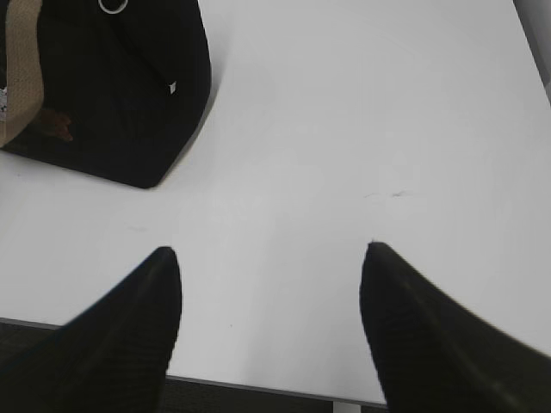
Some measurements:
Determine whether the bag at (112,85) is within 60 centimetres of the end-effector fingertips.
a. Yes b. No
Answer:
a.
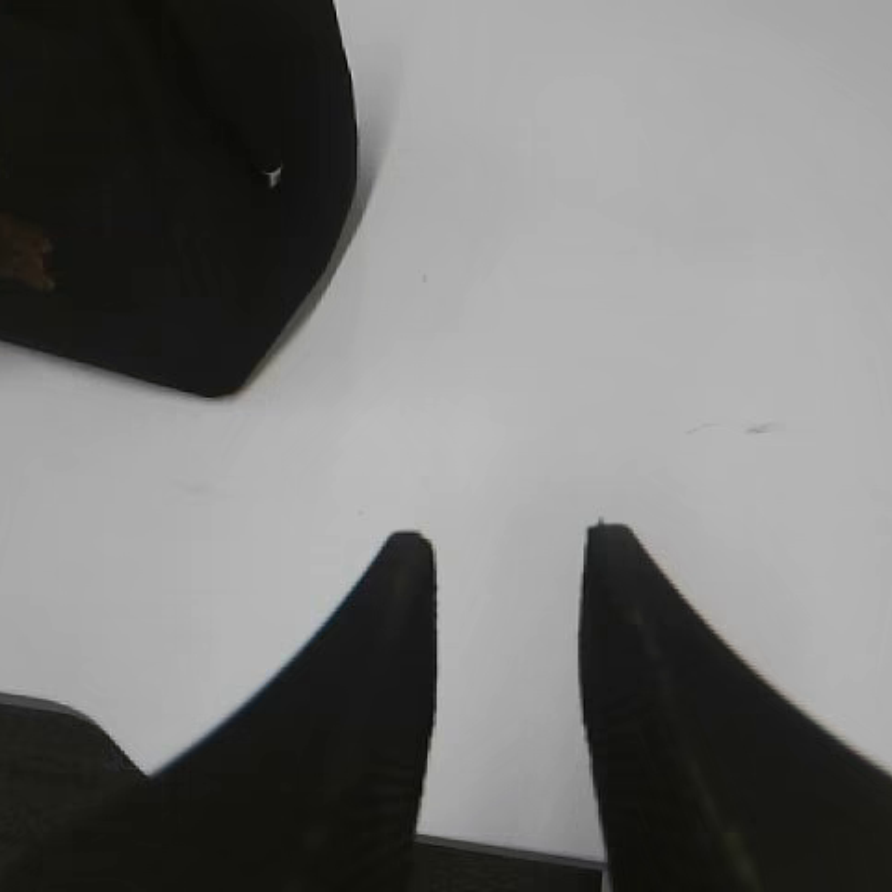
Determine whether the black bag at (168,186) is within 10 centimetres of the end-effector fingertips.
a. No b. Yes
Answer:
a.
